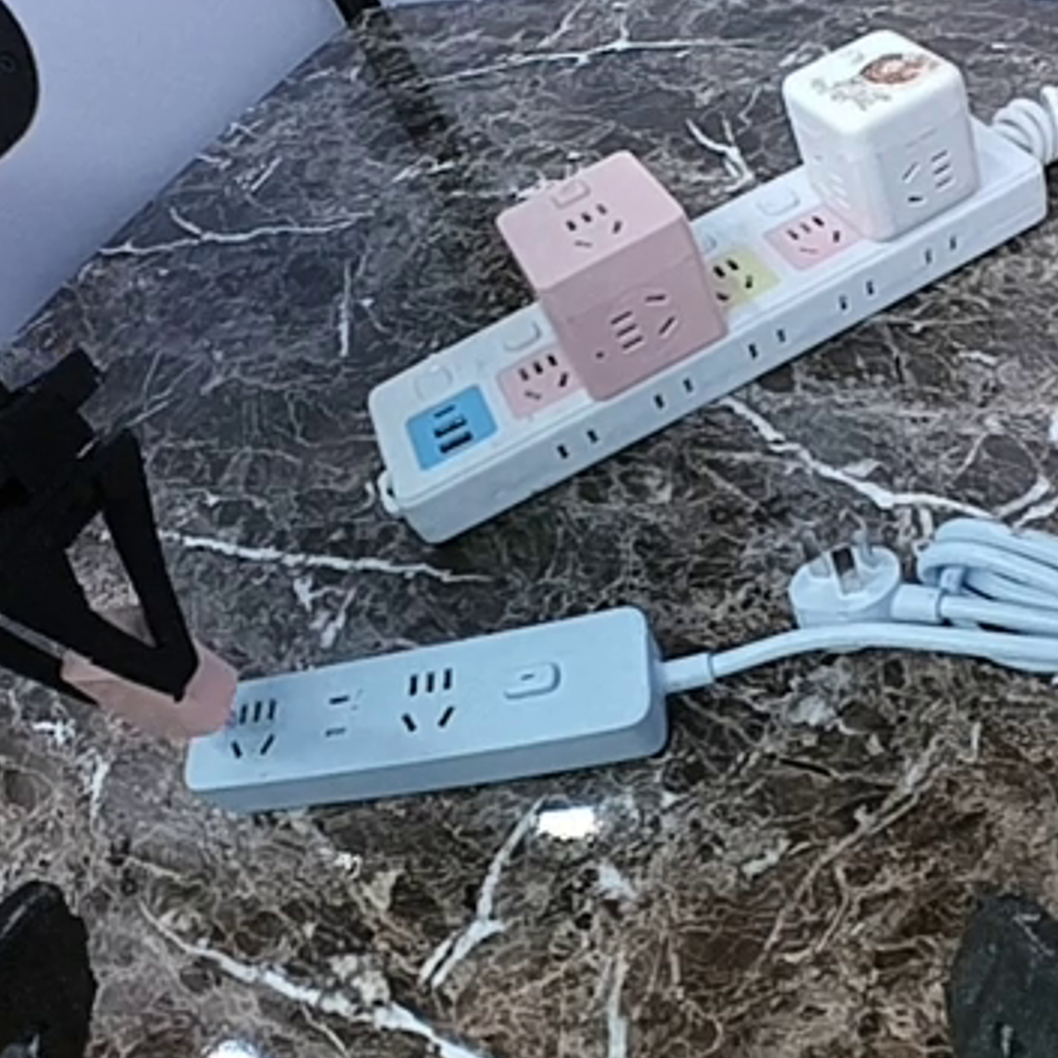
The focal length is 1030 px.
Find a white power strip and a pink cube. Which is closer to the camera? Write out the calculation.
White power strip: at (558, 693), depth: about 31.2 cm
Pink cube: at (603, 250), depth: about 35.0 cm
Comparison: 31.2 < 35.0
Closer to the camera: white power strip
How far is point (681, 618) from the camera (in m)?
0.345
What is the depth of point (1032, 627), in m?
0.268
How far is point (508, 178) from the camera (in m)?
0.586
